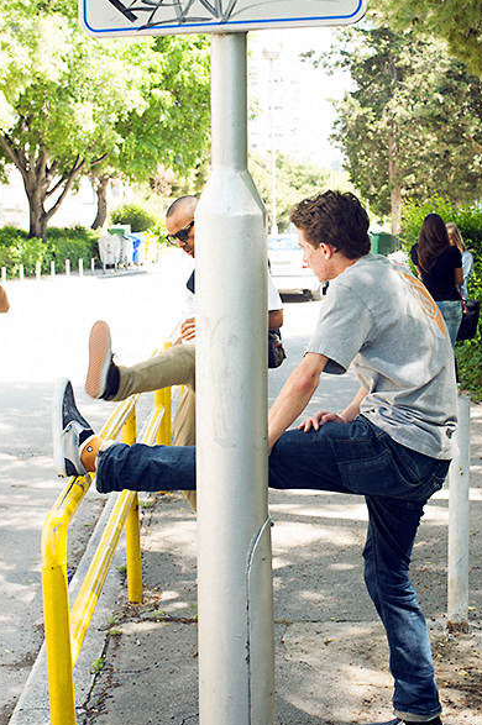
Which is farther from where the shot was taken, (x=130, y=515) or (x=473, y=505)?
(x=473, y=505)

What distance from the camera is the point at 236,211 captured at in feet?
7.91

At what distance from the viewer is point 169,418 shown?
20.6 ft

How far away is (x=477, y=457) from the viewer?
304 inches

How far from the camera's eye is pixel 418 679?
3.50 m

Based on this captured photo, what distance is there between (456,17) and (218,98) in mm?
7371

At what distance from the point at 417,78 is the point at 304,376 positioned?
110 feet

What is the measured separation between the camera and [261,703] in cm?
259

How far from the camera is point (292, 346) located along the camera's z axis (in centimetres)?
1340

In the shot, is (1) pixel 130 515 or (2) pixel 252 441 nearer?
(2) pixel 252 441

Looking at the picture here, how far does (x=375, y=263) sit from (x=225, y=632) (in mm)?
1303

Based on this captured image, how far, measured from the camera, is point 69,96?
89.7 ft

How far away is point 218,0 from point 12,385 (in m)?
9.08

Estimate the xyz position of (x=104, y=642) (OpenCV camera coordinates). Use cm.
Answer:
(-59, 122, 444)

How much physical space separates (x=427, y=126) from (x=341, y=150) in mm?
7675

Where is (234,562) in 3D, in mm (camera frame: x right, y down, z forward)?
(-17, 490, 2501)

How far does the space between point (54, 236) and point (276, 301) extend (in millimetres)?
32390

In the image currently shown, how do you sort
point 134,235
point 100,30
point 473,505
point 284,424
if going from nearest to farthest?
point 100,30, point 284,424, point 473,505, point 134,235

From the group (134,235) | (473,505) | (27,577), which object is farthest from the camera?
(134,235)

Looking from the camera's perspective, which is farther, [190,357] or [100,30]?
[190,357]

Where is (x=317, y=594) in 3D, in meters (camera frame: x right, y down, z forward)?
(0.37, 1.13, 4.98)

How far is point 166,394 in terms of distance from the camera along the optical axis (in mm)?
6131

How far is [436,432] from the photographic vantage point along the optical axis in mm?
3261
